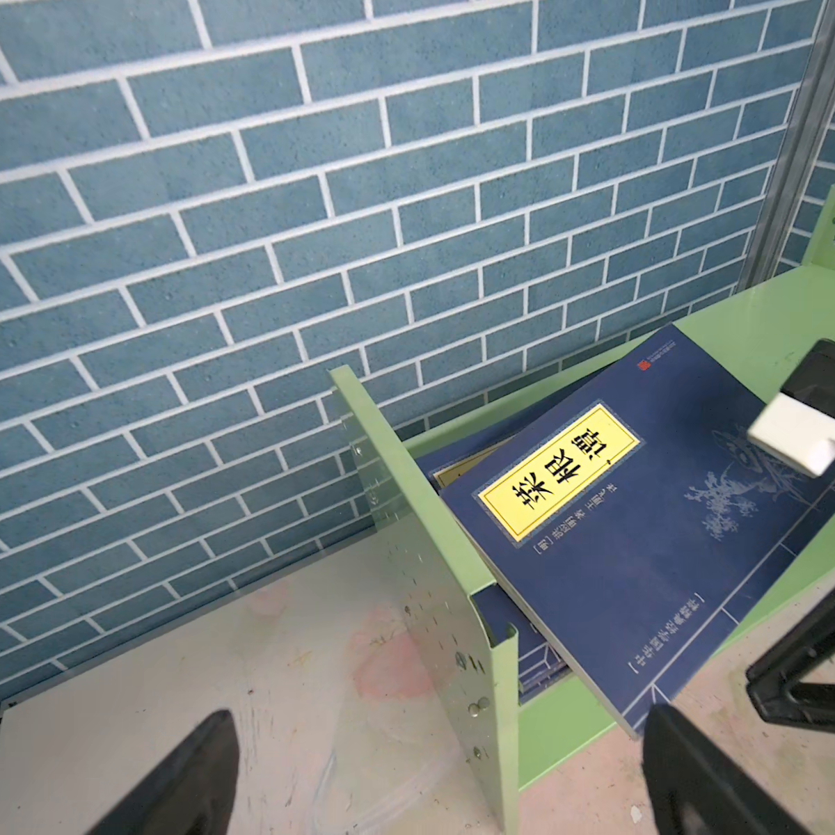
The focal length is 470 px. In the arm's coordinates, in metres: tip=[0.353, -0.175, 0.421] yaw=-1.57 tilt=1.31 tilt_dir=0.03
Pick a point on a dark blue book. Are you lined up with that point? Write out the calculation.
Dark blue book: pixel (639, 523)
Spot straight below the gripper: below the image
Offset right in the image ≈ 0.095 m
Offset up in the image ≈ 0.117 m
Image right, in the arm's axes = (cos(yaw), sin(yaw)) = (cos(-1.57), sin(-1.57)) = (0.001, -1.000)
Image up, in the arm's axes = (-sin(yaw), cos(yaw)) = (1.000, 0.001)
Move = offset right × image right + offset up × image up = 0.095 × (0.001, -1.000) + 0.117 × (1.000, 0.001) = (0.117, -0.095) m
Target = tip + move = (0.353, -0.175) + (0.117, -0.095) = (0.470, -0.270) m
Distance to move = √(0.117² + (-0.095)²) = 0.151 m
Lined up (within 0.02 m)? 0.151 ≥ 0.02, so no
